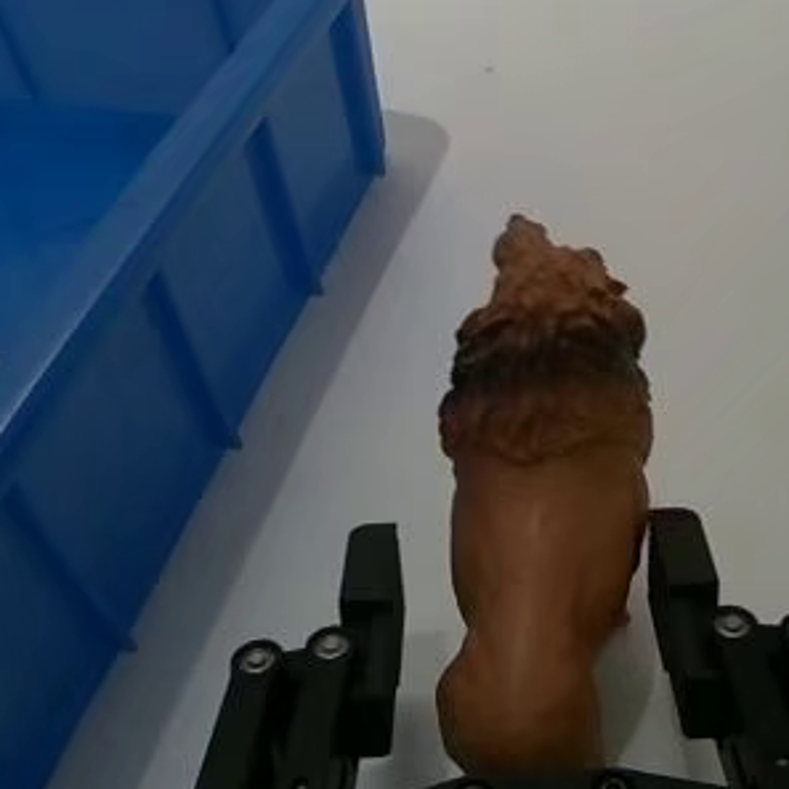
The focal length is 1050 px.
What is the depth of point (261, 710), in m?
0.137
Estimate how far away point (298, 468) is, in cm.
22.2
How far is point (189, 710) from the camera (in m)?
0.187
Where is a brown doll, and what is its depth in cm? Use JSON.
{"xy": [543, 413], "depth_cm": 15.9}
